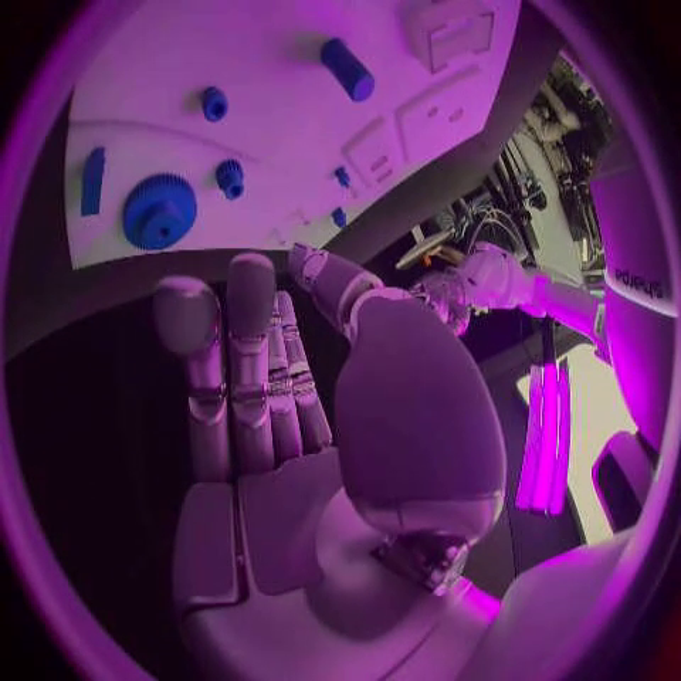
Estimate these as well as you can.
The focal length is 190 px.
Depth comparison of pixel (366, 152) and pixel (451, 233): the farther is pixel (451, 233).
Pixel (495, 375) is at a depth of 196 centimetres.
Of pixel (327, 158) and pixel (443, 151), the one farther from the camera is pixel (443, 151).
